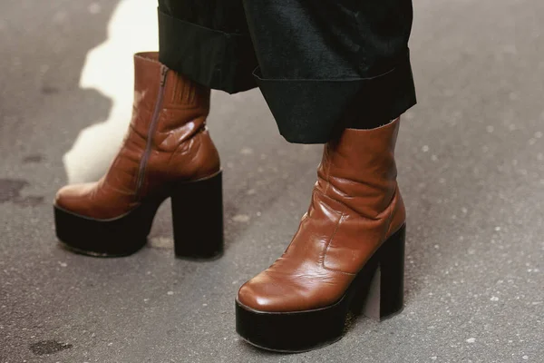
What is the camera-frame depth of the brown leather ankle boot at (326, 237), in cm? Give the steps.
Edges: (327, 143), (327, 344)
Actual size across the view: about 24.9 cm
Size in pixels = 344 - 143 = 201 px
Focal length: about 1640 px
Depth = focal length * actual size / size in pixels = 1640 * 24.9 / 201 = 203.2 cm
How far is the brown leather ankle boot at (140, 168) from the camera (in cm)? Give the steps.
Edges: (137, 52), (137, 251)
Actual size across the view: about 27.2 cm
Size in pixels = 251 - 52 = 199 px
Depth = focal length * actual size / size in pixels = 1640 * 27.2 / 199 = 224.2 cm
